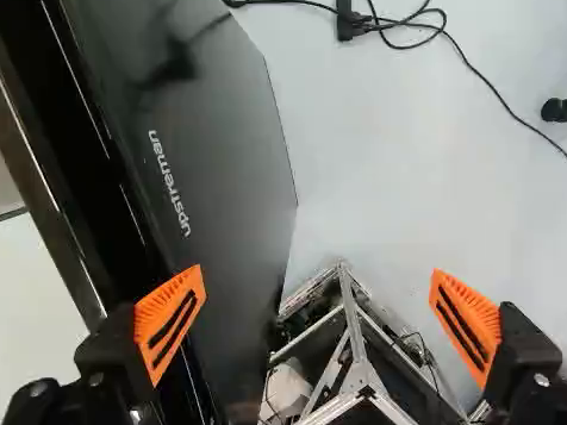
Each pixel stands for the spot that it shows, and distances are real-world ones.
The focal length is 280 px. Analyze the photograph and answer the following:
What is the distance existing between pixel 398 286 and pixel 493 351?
98.9 centimetres

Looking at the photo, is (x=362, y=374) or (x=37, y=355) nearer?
(x=362, y=374)

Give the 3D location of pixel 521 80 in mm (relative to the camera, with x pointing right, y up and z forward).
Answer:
(724, 405, 786)

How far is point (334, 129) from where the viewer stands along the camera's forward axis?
2.892 feet

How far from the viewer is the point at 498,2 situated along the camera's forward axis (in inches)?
29.01

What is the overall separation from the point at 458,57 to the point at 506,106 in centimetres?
22.2

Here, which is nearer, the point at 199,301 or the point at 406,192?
the point at 199,301

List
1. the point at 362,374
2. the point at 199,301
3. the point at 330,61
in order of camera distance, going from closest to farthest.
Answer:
1. the point at 199,301
2. the point at 362,374
3. the point at 330,61

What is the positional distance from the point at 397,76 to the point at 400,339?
879mm

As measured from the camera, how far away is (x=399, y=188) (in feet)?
3.000

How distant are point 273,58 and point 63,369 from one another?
1.441 meters

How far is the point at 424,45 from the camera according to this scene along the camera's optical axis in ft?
2.595

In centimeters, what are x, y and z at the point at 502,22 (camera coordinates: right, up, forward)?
(63.3, 55.5, 74.9)

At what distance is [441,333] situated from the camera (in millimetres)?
1053

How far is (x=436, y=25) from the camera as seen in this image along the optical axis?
772 millimetres

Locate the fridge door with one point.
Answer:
[229,183]

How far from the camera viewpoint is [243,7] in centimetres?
81.7

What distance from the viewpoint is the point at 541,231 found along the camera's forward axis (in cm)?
90.9
